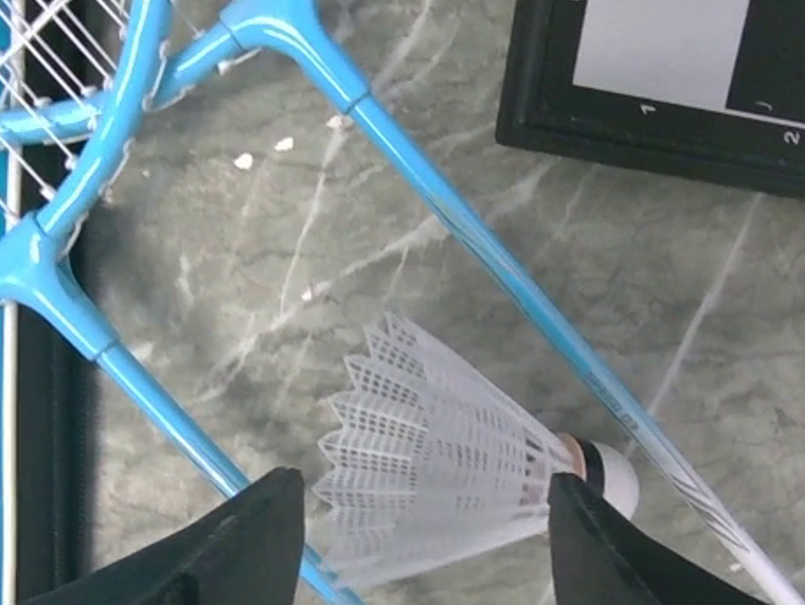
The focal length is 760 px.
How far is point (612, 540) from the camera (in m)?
0.103
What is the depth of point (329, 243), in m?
0.193
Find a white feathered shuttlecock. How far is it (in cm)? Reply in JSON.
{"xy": [445, 459], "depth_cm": 19.1}
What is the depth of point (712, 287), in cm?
20.6
